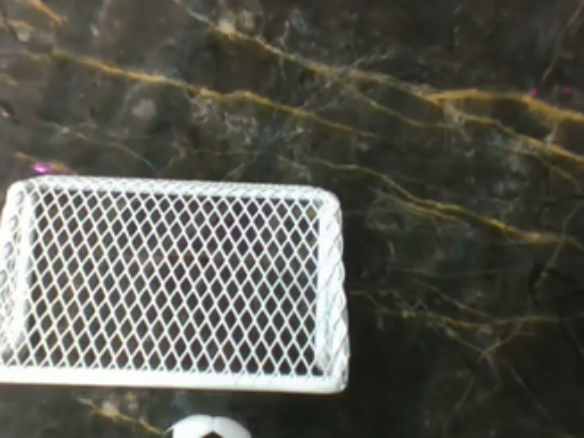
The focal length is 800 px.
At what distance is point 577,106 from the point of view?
0.311 metres

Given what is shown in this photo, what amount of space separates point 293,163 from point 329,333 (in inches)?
2.70

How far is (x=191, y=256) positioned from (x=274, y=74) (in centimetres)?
7.4

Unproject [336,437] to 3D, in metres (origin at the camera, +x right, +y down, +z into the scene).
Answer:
(0.016, 0.080, 0.296)

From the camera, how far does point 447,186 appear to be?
1.001ft

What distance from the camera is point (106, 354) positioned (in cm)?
28.7

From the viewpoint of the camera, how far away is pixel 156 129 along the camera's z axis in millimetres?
296

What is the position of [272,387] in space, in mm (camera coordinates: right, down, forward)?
(-6, 51, 242)

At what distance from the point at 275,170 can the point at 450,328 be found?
8.6cm

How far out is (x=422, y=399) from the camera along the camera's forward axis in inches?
11.81

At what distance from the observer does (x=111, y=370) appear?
0.234 m

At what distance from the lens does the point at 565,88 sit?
31.1 centimetres

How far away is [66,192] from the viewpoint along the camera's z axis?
0.290m

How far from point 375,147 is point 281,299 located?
66 mm

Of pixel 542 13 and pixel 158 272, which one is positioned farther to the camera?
pixel 542 13

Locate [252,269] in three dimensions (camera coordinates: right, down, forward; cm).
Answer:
(-1.4, 1.8, 29.4)

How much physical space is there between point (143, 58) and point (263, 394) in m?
0.132

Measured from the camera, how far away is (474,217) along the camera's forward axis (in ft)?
1.002

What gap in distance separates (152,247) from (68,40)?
83 mm
